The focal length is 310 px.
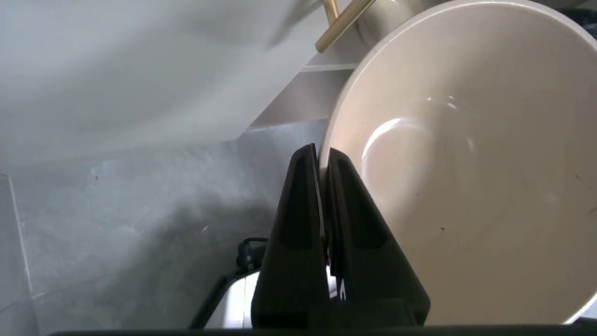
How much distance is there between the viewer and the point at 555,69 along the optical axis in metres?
0.133

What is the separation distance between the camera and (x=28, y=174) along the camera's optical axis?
1.889 feet

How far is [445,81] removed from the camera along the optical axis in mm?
151

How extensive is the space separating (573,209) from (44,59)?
1.015 ft

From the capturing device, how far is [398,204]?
16.4cm

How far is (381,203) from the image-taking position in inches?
6.38

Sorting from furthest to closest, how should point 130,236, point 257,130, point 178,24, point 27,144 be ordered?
1. point 257,130
2. point 130,236
3. point 27,144
4. point 178,24

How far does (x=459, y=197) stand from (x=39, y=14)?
23.9 centimetres

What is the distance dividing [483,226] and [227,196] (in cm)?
63.8

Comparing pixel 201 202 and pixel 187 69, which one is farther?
pixel 201 202

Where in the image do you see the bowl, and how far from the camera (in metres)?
[466, 168], 0.165 metres

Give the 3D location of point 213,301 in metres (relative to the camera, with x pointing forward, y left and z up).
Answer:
(0.507, 0.140, -0.218)

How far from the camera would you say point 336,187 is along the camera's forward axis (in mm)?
96

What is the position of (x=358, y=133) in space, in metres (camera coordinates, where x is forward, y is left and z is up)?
(0.149, -0.030, 0.018)

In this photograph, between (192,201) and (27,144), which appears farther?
(192,201)

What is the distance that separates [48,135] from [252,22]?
0.940 ft

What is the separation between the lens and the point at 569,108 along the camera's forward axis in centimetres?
13.8

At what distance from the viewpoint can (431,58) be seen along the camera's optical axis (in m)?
0.136
